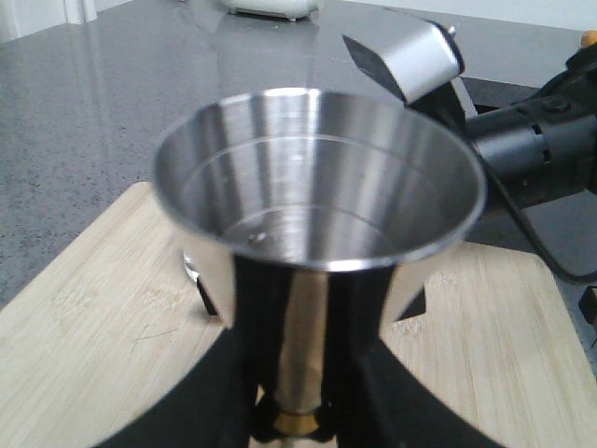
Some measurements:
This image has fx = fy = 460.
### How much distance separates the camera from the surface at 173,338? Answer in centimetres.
Roughly 21.3 centimetres.

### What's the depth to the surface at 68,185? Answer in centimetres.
Estimated at 34.6 centimetres.

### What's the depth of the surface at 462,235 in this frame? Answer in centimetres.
That's 6.2 centimetres.

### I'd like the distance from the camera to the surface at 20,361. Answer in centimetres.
19.5 centimetres.

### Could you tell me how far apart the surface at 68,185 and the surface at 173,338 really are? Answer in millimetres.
Approximately 191 millimetres.

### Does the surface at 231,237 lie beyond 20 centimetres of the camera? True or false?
False.

